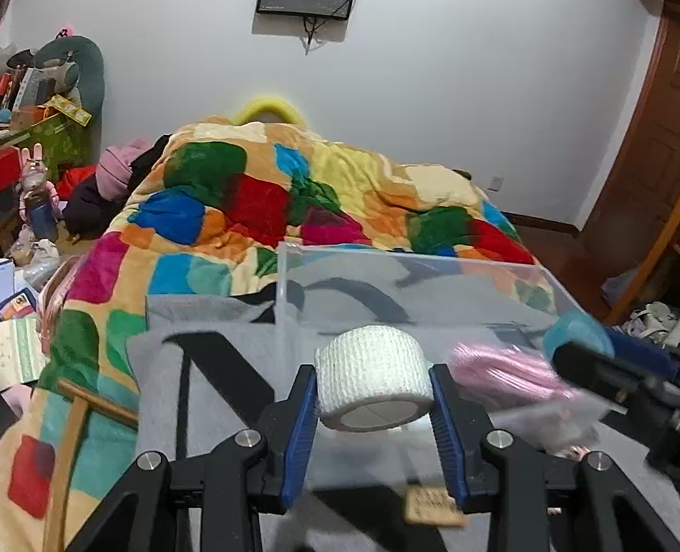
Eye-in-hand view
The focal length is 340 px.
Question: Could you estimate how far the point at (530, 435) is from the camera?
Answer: Approximately 7 inches.

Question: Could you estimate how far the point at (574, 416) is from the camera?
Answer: Approximately 7 inches.

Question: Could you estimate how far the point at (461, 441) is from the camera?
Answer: Approximately 3 inches.

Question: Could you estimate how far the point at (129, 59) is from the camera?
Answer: Approximately 44 inches.

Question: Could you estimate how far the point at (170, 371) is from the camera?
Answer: Approximately 9 inches.

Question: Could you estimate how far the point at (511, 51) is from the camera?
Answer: Approximately 52 inches.

